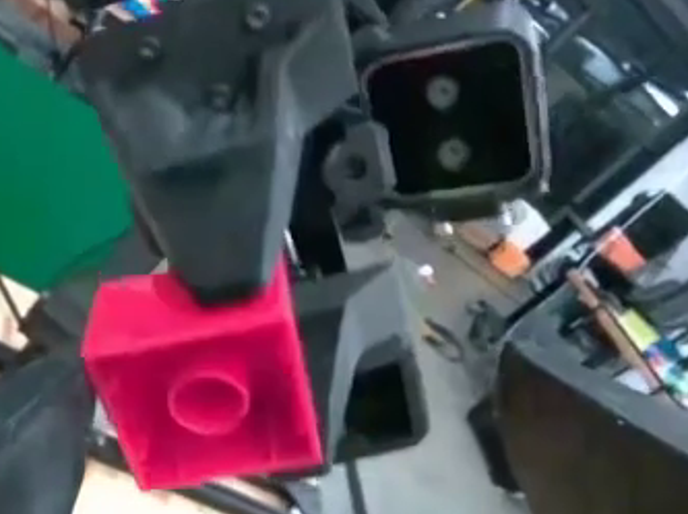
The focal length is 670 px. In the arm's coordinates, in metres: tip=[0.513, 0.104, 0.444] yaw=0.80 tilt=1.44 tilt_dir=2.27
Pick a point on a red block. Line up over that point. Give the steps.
Red block: at (197, 368)
Where the gripper would land: (291, 394)
Error right in the picture ≈ -0.017 m
Error up in the picture ≈ -0.004 m
Picture right, in the arm's axes = (cos(yaw), sin(yaw)) = (cos(0.80), sin(0.80)) = (0.697, 0.717)
Picture up, in the arm's axes = (-sin(yaw), cos(yaw)) = (-0.717, 0.697)
Move = error right · picture right + error up · picture up = -0.017 · (0.697, 0.717) + (-0.004) · (-0.717, 0.697) = (-0.009, -0.015) m
Target = tip + move = (0.513, 0.104) + (-0.009, -0.015) = (0.504, 0.089) m
Distance to move = √((-0.009)² + (-0.015)²) = 0.017 m
Lined up before the move (within 0.02 m)? 0.017 < 0.02, so yes
